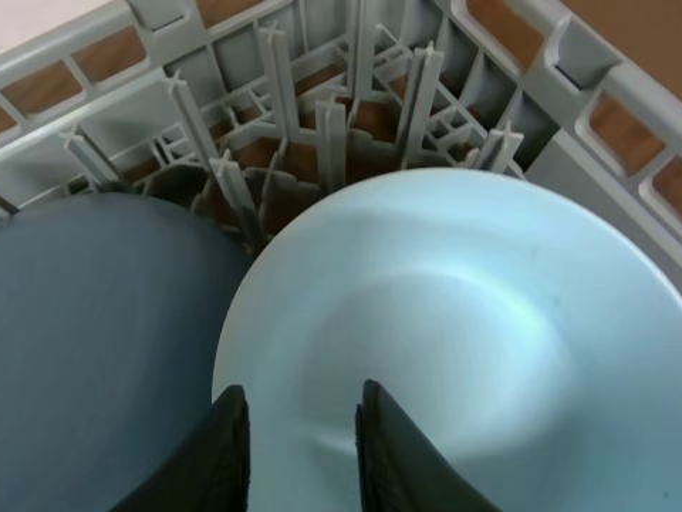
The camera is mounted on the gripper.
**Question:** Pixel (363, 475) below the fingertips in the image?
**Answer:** Yes.

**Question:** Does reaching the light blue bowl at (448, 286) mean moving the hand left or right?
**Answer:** Should be right.

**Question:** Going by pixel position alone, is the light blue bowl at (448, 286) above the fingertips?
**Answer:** Yes.

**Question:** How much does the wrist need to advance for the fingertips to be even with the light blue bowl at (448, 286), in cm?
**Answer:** Approximately 4.7 cm.

